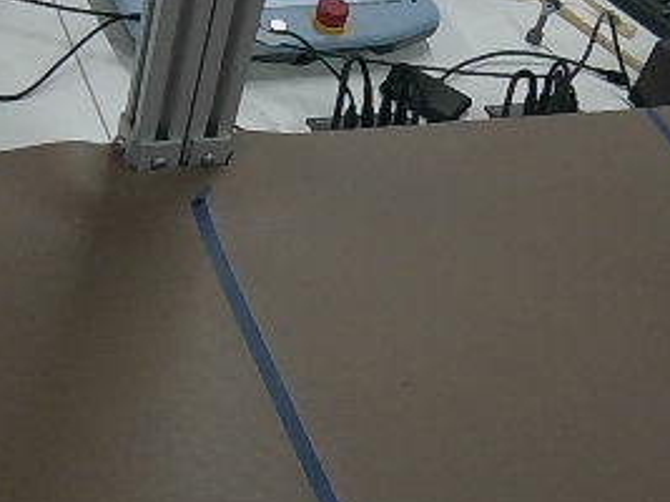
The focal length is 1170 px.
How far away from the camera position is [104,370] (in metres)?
0.61

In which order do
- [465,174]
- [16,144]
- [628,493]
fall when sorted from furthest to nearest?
[16,144], [465,174], [628,493]

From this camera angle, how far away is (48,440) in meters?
0.57

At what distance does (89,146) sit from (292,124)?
10.50 inches

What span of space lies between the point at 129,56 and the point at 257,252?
33.8cm

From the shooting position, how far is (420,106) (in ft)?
3.31

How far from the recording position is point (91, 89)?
0.93 m

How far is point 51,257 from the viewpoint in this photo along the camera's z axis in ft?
2.15

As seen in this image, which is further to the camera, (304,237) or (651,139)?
(651,139)

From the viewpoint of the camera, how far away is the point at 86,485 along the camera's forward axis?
1.842 ft

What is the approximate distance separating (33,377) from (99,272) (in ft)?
0.27

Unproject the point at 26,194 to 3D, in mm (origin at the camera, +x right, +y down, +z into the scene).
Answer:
(-179, -33, 684)

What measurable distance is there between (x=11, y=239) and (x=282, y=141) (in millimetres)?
199

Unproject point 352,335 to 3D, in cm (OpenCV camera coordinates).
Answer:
(1.0, 4.8, 67.2)

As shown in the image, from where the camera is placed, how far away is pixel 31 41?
95.1 centimetres

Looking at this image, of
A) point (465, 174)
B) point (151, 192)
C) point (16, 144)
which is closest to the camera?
point (151, 192)

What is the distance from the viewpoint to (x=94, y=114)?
0.91m

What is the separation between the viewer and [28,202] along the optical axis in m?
0.68

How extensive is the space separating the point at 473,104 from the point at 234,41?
1.362 ft

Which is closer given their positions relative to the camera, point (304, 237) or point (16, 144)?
point (304, 237)

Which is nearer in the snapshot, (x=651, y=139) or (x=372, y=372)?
(x=372, y=372)

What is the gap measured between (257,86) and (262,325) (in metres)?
0.37

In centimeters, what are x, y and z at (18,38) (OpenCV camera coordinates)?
(-25.4, -17.1, 95.0)
